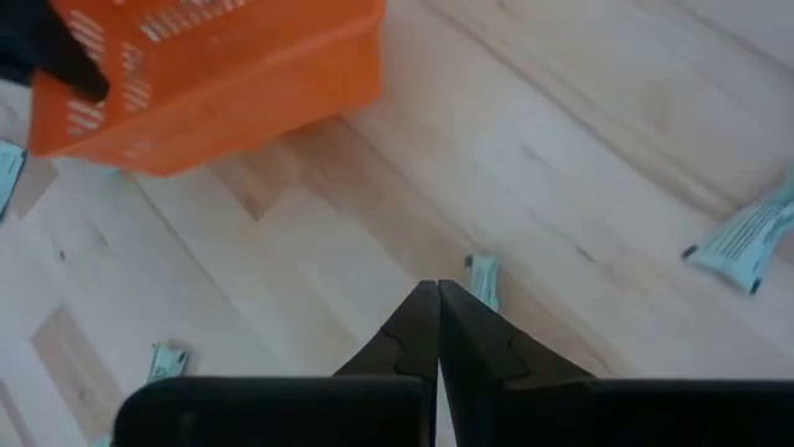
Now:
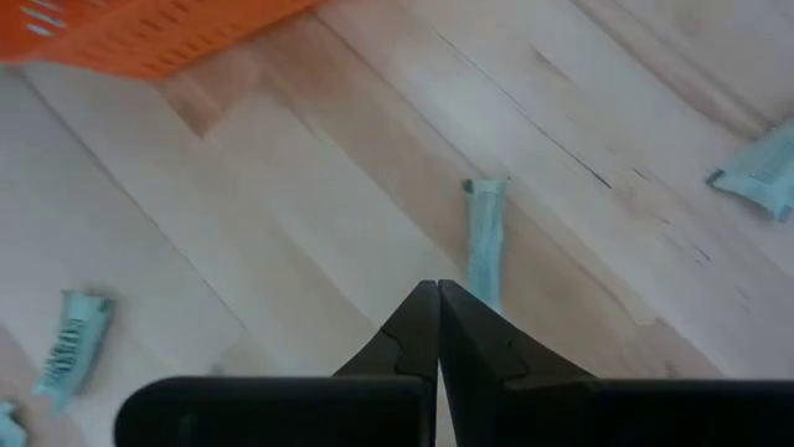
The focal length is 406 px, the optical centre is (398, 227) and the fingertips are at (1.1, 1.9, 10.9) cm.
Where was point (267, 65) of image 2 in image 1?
[306, 163]
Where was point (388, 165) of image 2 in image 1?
[404, 244]
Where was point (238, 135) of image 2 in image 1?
[285, 219]
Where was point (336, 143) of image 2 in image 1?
[362, 226]
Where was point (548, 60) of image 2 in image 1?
[539, 156]
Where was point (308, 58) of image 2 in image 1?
[339, 157]
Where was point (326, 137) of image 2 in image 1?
[355, 221]
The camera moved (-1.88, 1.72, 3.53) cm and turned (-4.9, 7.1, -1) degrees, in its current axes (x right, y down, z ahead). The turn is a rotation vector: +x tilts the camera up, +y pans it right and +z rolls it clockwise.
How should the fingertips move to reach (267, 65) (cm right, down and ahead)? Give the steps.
Same point in image 1: (306, 163)
Lens distortion: small
Corrected for the turn = (306, 163) rotated by (4.9, -7.1, 1) degrees = (251, 122)
Parallax in y = 122 − 65 = 57 px
Pixels from centre = 122 − 227 = -105 px
Depth = (focal length × move down − pixels from centre × move ahead) / parallax = (406 × 1.72 − (-105) × 3.53) / 57 = (698.32 − (-370.65)) / 57 = 1068.97 / 57 = 18.8 cm
Right of the camera = (x − centre x) × depth / focal length = (267 − 398) × 18.8 / 406 = -6.1 cm
Down from the camera = (y − centre y) × depth / focal length = (65 − 227) × 18.8 / 406 = -7.5 cm
Offset = (right, down, depth) − fingertips = (-6.1, -7.5, 18.8) − (1.1, 1.9, 10.9) = (-7.2, -9.4, 7.9) cm
Would the fingertips close on that exact spot? no
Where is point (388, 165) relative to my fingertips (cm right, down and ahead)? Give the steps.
Same point in image 1: (404, 244)
Lens distortion: small
Corrected for the turn = (404, 244) rotated by (4.9, -7.1, 1) degrees = (353, 209)
Parallax in y = 209 − 165 = 44 px
Pixels from centre = 209 − 227 = -18 px
Depth = (focal length × move down − pixels from centre × move ahead) / parallax = (406 × 1.72 − (-18) × 3.53) / 44 = (698.32 − (-63.54)) / 44 = 761.86 / 44 = 17.3 cm
Right of the camera = (x − centre x) × depth / focal length = (388 − 398) × 17.3 / 406 = -0.4 cm
Down from the camera = (y − centre y) × depth / focal length = (165 − 227) × 17.3 / 406 = -2.6 cm
Offset = (right, down, depth) − fingertips = (-0.4, -2.6, 17.3) − (1.1, 1.9, 10.9) = (-1.5, -4.5, 6.4) cm
Would the fingertips close on that exact spot? no
